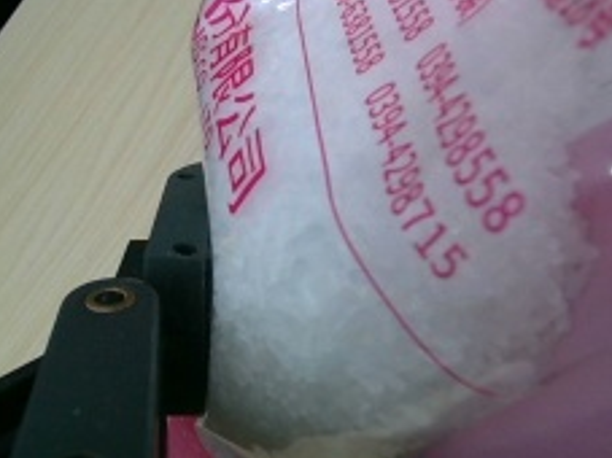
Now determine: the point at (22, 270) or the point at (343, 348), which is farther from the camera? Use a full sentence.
Between the point at (343, 348) and the point at (22, 270), the one that lies farther from the camera is the point at (22, 270).
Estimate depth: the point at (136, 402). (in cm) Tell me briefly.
The camera depth at the point at (136, 402) is 5.6 cm.
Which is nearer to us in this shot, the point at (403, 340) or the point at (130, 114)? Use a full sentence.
Depth-wise, of the point at (403, 340) and the point at (130, 114), the nearer is the point at (403, 340).
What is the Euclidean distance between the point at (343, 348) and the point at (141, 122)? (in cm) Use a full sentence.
In the real scene, the point at (343, 348) and the point at (141, 122) are separated by 24.3 cm, point to point.
